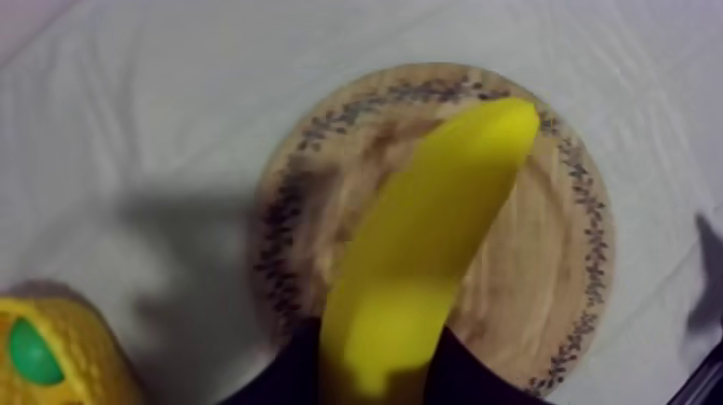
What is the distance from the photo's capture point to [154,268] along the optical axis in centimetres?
31.9

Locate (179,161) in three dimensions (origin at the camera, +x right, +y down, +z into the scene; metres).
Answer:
(-0.153, -0.038, 0.325)

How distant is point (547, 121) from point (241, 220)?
0.274 m

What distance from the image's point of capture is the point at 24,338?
236 millimetres

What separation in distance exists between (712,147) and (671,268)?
0.163 m

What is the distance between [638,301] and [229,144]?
0.419m

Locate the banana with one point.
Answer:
[425, 249]

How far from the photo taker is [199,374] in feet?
1.047

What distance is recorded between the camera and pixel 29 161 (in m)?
0.313

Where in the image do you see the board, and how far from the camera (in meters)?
[561,269], 0.332 meters

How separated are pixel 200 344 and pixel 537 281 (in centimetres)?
29.1

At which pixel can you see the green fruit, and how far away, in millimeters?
(32, 354), 237 millimeters

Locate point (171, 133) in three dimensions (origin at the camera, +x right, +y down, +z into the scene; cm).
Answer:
(-16.2, -6.2, 32.5)

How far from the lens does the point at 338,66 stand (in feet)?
1.103

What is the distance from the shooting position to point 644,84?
14.03 inches

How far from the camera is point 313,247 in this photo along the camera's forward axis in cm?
32.3

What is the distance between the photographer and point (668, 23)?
36.0 centimetres
